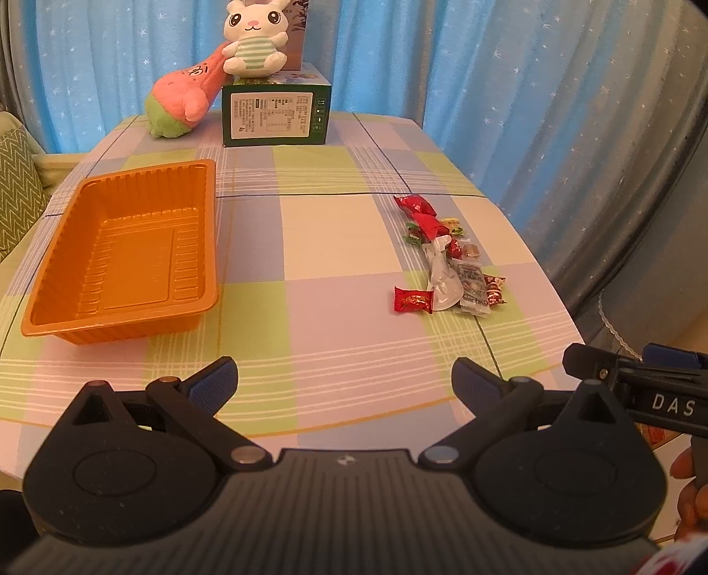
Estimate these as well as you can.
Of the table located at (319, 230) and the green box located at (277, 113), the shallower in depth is the table.
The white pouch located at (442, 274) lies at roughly thirty-nine centimetres from the camera.
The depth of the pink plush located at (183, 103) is fifty-two centimetres.
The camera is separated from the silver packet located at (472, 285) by thirty-eight centimetres.
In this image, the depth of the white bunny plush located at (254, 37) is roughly forty-six centimetres.
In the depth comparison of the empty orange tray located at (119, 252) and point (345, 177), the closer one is the empty orange tray located at (119, 252).
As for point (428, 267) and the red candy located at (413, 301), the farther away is point (428, 267).
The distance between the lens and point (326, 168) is fifty-six centimetres.
